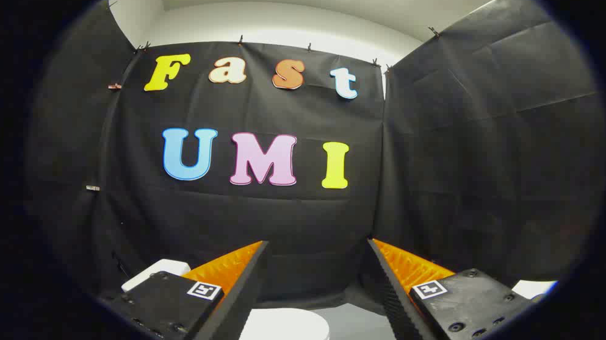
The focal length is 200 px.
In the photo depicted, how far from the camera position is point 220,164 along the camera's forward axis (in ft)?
3.34

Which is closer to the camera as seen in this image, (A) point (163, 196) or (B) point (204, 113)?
(A) point (163, 196)

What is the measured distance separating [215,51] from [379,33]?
6.653ft

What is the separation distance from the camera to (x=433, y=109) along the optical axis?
33.82 inches

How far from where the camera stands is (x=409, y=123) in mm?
1059

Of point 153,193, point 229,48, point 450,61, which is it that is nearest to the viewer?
point 450,61

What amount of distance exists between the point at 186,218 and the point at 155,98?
33.92 inches

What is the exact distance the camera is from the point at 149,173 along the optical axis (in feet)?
2.92

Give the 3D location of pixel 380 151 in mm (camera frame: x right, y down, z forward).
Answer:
(529, -143, 1291)

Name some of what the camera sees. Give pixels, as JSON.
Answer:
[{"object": "white block", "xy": [158, 266]}]

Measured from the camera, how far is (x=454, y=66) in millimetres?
651

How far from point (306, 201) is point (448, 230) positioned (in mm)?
775

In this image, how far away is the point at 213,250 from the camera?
0.95m

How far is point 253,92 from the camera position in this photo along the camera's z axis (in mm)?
1115

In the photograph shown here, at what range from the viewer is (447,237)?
0.69m

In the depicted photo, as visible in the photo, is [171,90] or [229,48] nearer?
[171,90]

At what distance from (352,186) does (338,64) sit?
1.03 metres

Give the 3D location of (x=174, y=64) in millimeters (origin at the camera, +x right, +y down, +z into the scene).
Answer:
(-915, -807, 975)
